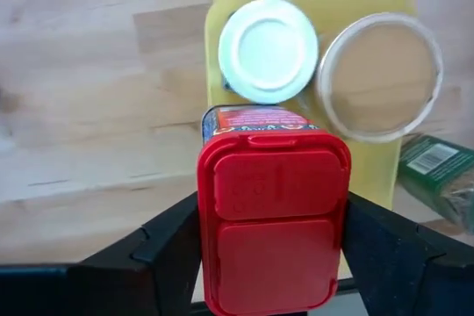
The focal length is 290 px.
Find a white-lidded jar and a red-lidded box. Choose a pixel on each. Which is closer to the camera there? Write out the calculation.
White-lidded jar: at (267, 46), depth ≈ 12.8 cm
Red-lidded box: at (273, 172), depth ≈ 8.1 cm
Compare the depths: 8.1 < 12.8
Closer: red-lidded box
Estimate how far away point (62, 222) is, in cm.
27.3
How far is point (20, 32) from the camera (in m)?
0.221
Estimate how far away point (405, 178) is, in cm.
23.7
